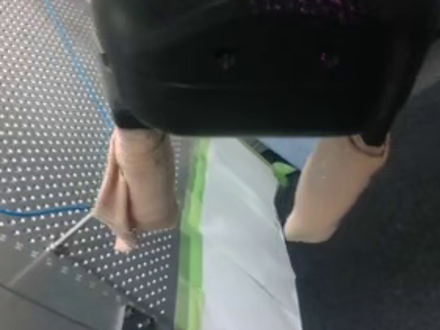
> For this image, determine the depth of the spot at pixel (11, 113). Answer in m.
That's 0.649 m.
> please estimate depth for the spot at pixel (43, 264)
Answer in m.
The depth is 0.539 m.
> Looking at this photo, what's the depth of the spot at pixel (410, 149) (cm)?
The depth is 102.6 cm.
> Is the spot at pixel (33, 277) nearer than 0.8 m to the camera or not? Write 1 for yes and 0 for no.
1
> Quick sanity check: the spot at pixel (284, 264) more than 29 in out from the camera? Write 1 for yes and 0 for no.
1
